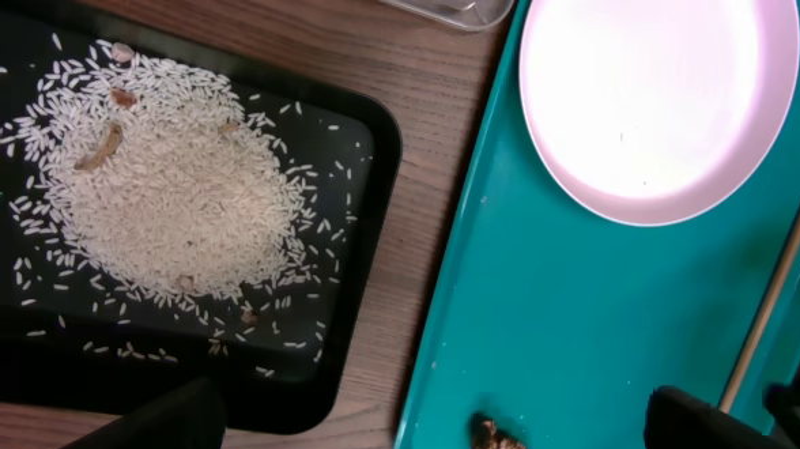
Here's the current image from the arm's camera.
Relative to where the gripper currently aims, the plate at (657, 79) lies 141 mm right and 44 mm up.
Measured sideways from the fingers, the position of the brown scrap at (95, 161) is 175 mm left.
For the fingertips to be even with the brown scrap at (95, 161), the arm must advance 149 mm.
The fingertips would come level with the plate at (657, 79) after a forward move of 227 mm.
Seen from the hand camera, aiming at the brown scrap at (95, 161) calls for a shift up.
